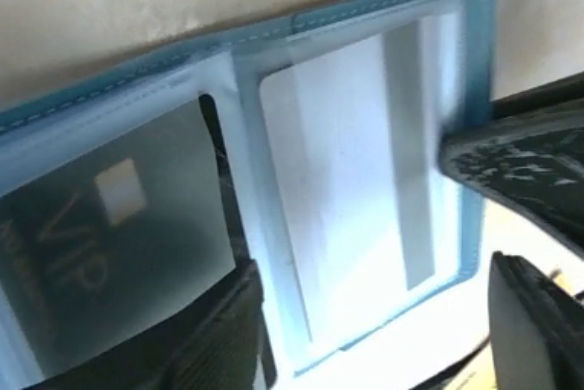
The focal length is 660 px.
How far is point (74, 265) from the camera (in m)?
0.128
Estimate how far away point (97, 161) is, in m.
0.126
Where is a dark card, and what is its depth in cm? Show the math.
Pixel: (106, 239)
Opposite edges: (9, 294), (222, 188)
Apparent size = sqrt((222 - 9)^2 + (294 - 188)^2) = 238 px
Physical size ≈ 4.7 cm
Distance = focal length * physical size / apparent size = 660 * 4.7 / 238 = 13.0 cm
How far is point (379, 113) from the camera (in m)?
0.176
